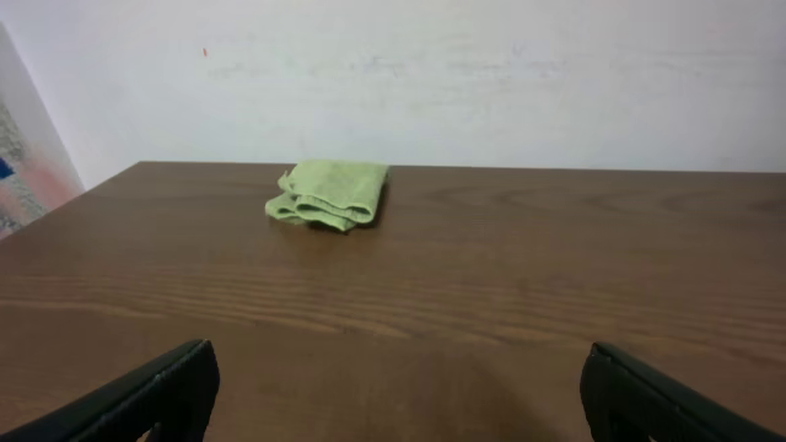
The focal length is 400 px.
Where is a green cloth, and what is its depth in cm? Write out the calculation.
Pixel: (332, 189)
Edges: (279, 185), (377, 199)
Apparent size = √((377 − 279)² + (199 − 185)²) = 99 px
Physical size ≈ 12.3 cm
Depth = focal length × physical size / apparent size = 400 × 12.3 / 99 = 49.7 cm
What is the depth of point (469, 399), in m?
0.274
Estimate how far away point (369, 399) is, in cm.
27.8
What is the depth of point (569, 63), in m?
0.549
